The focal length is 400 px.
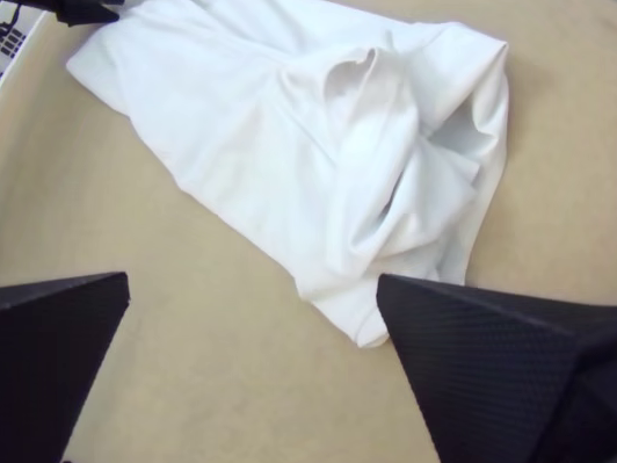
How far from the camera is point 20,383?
54 millimetres

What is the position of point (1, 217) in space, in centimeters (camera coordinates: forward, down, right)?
(47.8, -0.7, -46.4)

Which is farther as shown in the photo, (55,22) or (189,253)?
(55,22)

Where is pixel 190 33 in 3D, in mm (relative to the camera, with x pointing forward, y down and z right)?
(394, -222, -129)

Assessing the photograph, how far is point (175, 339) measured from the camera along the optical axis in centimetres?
34.5

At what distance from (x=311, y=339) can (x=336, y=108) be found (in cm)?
17.8

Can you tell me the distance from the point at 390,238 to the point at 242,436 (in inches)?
8.49

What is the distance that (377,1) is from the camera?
1.160ft

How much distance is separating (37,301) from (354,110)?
218 mm

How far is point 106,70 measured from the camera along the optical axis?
1.405 feet

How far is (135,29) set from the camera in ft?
1.363

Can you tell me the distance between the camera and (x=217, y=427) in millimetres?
316

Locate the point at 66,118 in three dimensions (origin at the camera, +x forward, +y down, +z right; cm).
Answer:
(46.8, -15.2, -33.7)

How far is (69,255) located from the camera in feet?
1.347

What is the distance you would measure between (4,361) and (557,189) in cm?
33.7

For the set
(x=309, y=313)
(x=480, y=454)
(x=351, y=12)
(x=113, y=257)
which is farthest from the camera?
(x=113, y=257)

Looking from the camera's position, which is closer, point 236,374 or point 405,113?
point 405,113

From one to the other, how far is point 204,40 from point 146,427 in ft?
1.350

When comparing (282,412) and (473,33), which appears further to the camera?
(282,412)

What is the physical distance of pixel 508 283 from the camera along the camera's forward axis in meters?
0.272

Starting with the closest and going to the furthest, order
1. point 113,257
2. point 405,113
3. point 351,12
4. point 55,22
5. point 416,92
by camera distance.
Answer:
1. point 405,113
2. point 416,92
3. point 351,12
4. point 113,257
5. point 55,22

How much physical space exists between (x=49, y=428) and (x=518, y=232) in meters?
0.305

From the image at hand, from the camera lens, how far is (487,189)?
11.45 inches
